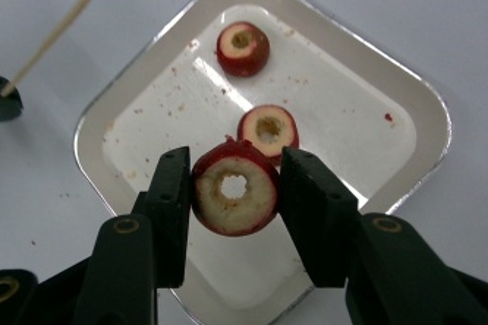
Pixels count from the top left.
grip width for the red slice at pixel (235, 215) (mm) = 21
closer one (the shallow white tray, the red slice at pixel (235, 215)) = red slice
the shallow white tray at pixel (368, 110)–the red slice at pixel (235, 215) distance (mm) = 112
